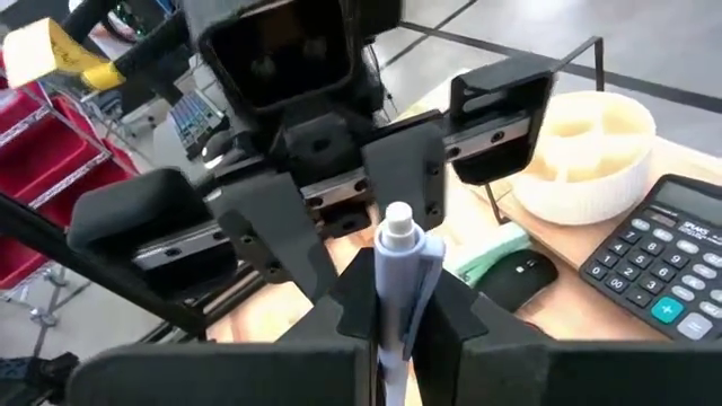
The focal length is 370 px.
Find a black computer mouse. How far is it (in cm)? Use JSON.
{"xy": [522, 272], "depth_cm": 45.8}
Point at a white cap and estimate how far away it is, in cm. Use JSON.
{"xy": [397, 224], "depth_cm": 7.0}
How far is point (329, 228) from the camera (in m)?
0.17
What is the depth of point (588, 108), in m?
0.42
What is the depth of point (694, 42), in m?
1.70
